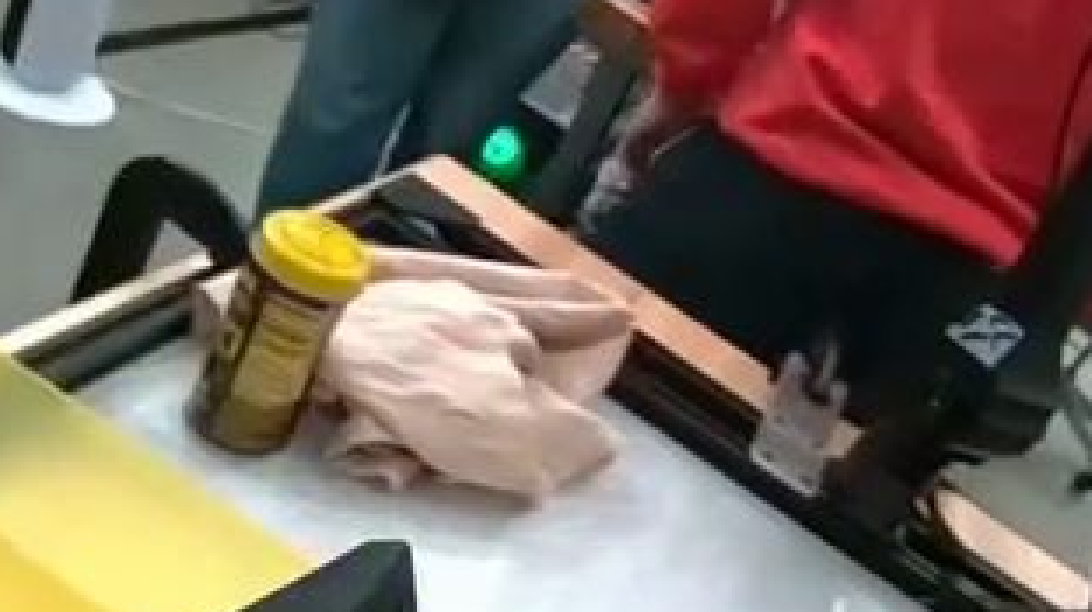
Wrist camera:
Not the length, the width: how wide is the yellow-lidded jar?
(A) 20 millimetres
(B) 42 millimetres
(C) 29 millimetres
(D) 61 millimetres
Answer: (B)
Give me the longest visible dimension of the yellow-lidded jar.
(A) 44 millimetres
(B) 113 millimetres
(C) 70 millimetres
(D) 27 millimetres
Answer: (B)
